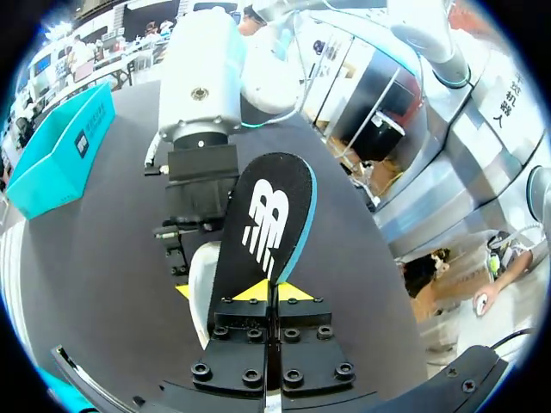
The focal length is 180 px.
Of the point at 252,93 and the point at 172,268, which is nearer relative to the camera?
the point at 172,268

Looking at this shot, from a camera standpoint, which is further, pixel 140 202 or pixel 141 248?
pixel 140 202

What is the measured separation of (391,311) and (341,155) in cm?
177.8

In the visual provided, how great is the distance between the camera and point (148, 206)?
0.271 m

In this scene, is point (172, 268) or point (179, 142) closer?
point (179, 142)

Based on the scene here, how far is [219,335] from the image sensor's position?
2.49 inches

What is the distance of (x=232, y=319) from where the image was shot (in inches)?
2.87

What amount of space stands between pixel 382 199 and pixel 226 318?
0.875 metres

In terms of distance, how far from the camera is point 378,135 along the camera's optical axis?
5.256 ft

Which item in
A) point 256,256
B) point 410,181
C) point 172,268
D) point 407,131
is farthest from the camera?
point 407,131

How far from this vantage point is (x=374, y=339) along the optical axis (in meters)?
0.239

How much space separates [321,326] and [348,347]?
0.859ft

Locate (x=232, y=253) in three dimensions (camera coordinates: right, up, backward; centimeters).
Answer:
(-2.9, -3.0, -12.3)

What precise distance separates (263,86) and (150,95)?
0.592 meters

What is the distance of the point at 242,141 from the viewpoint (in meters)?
0.414

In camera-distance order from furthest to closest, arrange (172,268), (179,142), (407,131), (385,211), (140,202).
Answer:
(407,131)
(385,211)
(140,202)
(172,268)
(179,142)

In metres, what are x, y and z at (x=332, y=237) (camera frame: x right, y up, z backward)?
(0.113, -0.050, -0.335)

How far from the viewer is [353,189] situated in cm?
42.4

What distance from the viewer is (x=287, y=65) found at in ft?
0.702

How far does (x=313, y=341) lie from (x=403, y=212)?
670 millimetres

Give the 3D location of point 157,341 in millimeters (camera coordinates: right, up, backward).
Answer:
(-165, -185, -168)

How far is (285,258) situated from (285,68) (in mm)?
261

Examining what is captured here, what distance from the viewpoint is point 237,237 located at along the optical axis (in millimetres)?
123
